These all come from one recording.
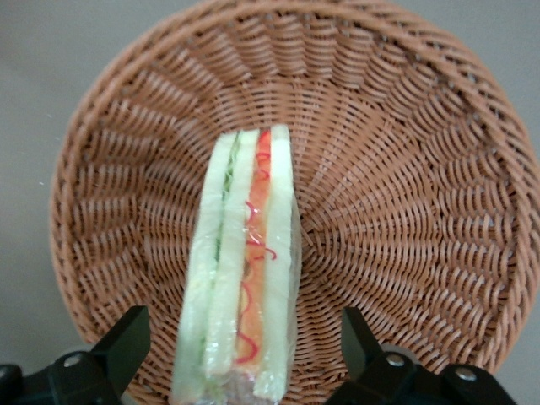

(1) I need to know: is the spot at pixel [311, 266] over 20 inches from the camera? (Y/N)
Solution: N
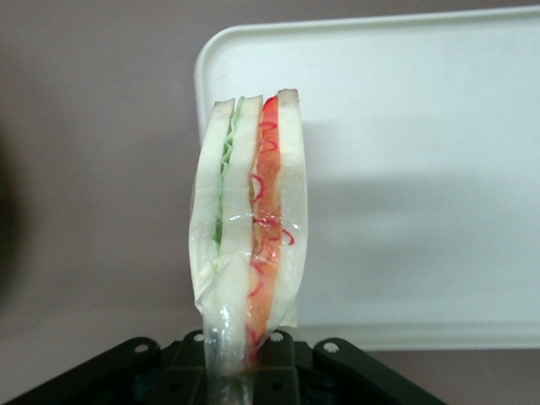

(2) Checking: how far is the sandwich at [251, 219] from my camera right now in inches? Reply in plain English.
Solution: The sandwich at [251, 219] sits about 4.9 inches away.
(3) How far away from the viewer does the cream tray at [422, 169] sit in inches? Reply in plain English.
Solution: Maybe 10.2 inches.
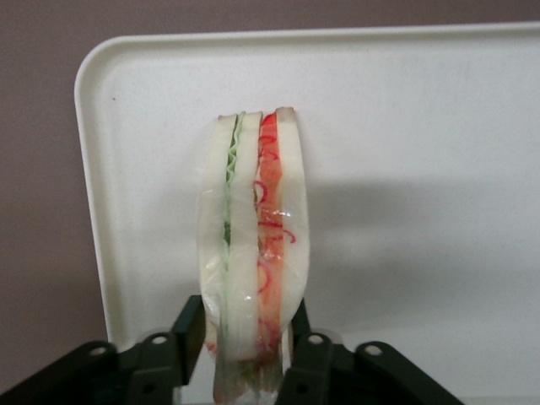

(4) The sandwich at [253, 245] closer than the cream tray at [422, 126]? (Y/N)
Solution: Y
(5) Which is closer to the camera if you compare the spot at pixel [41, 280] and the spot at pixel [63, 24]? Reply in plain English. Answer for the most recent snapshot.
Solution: Looks like the spot at pixel [63, 24].
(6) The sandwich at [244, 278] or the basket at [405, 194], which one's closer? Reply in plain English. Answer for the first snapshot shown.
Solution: The sandwich is in front.
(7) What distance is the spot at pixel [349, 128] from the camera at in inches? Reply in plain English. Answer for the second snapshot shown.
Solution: I'd estimate 10.0 inches.
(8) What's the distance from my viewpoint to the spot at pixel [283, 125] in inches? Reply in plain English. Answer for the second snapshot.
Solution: It's 5.9 inches away.
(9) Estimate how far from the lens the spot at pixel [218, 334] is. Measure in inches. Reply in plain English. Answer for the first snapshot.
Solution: Roughly 5.4 inches from the viewpoint.
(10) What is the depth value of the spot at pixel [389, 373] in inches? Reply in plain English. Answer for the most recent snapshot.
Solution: Roughly 3.8 inches.
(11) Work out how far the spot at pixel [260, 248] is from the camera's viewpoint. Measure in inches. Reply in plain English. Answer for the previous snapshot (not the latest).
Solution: The spot at pixel [260, 248] sits about 4.7 inches away.
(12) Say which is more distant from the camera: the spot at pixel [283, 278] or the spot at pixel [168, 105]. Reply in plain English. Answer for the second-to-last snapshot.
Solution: The spot at pixel [168, 105].
